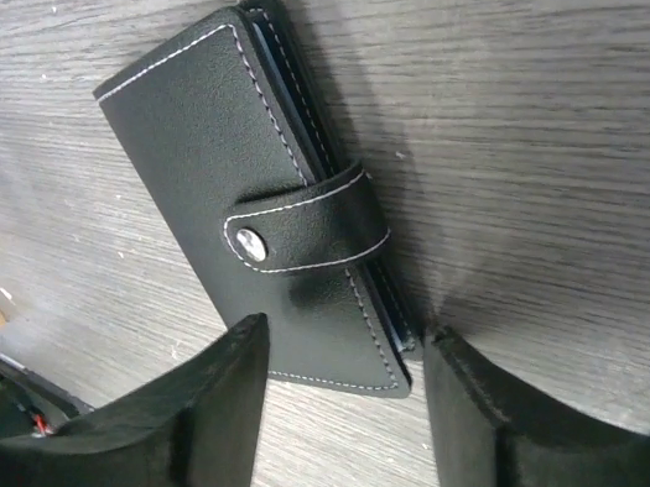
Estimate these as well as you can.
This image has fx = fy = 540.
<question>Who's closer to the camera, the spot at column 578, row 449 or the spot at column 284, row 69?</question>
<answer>The spot at column 578, row 449</answer>
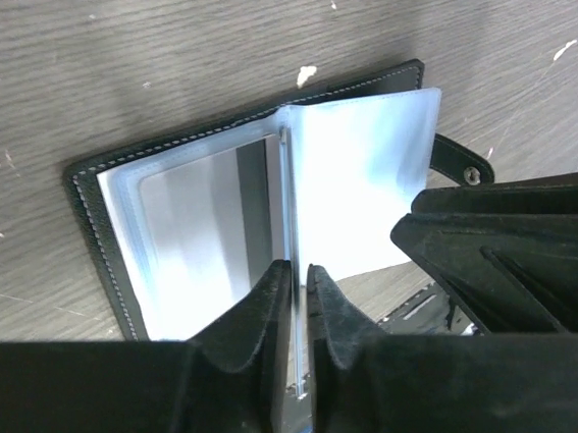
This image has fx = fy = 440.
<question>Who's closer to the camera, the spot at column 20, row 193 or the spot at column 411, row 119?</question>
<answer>The spot at column 20, row 193</answer>
